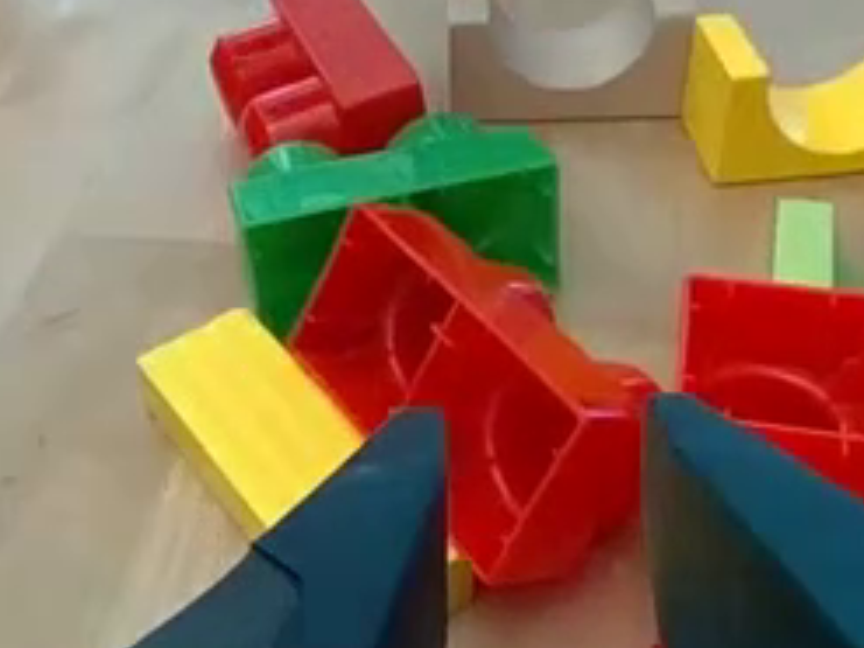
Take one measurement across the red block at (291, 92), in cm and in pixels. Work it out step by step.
Real span ≈ 4.0 cm
Edge pixels: (241, 131), (378, 28)
Span in the image = √((378 - 241)² + (131 - 28)²) = 171 px
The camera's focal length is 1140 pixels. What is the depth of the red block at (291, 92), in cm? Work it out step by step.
Depth = focal length · real span / span in the image = 1140 · 4.0 / 171 = 26.7 cm
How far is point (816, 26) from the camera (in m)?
0.323
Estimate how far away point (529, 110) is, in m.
0.288
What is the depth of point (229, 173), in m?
0.277
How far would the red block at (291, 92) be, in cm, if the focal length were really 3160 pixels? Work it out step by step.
Depth = focal length · real span / span in the image = 3160 · 4.0 / 171 = 73.9 cm
